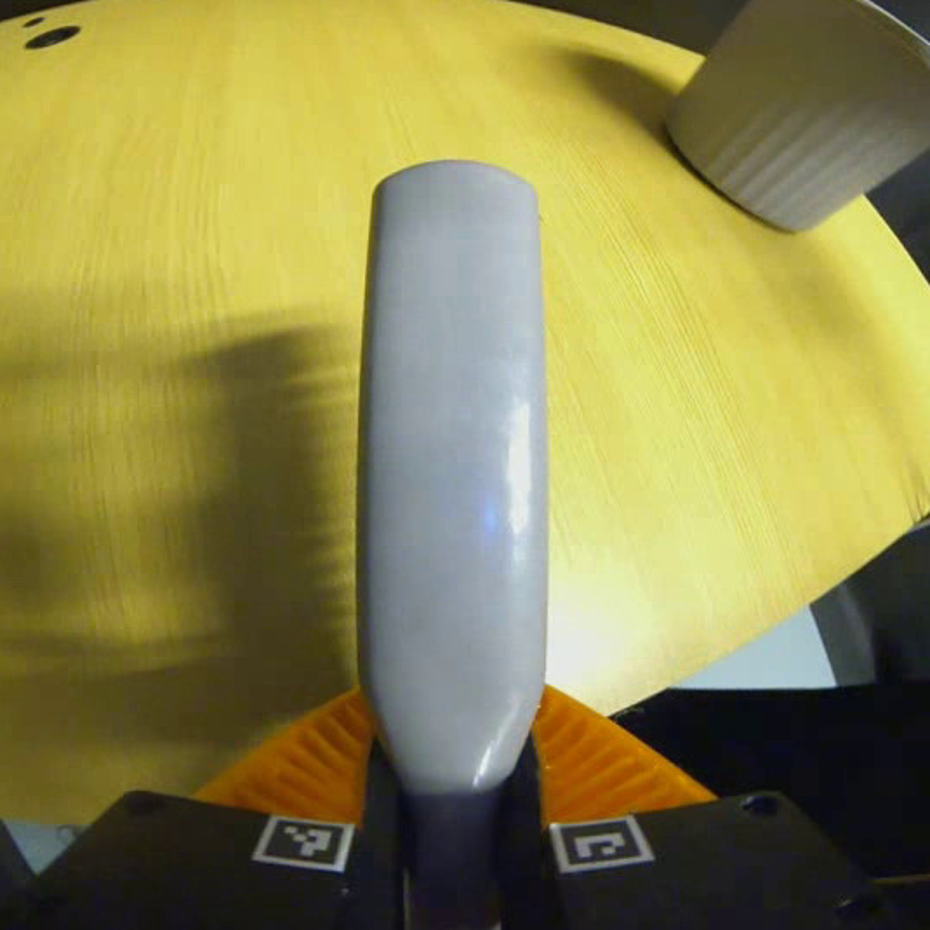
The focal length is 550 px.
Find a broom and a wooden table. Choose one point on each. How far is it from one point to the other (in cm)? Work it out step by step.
Broom: pixel (452, 458), depth ≈ 9.9 cm
Wooden table: pixel (75, 369), depth ≈ 17.5 cm
Gap across the image ≈ 14.7 cm
Depth gap = 17.5 − 9.9 = 7.6 cm
Straight-line distance = √(gap across the image² + depth gap²) = √(14.7² + 7.6²) = 16.5 cm
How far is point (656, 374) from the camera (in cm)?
25.4
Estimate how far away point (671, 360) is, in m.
0.261
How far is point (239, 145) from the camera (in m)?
0.229
